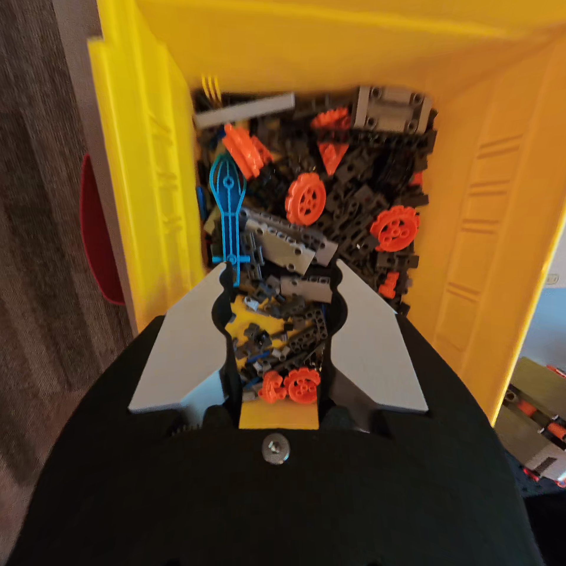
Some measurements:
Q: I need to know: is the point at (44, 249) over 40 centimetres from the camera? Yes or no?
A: yes
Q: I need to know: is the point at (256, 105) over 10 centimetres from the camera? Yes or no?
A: yes
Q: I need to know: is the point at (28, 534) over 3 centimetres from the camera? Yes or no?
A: yes
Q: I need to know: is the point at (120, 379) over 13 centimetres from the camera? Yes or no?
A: no
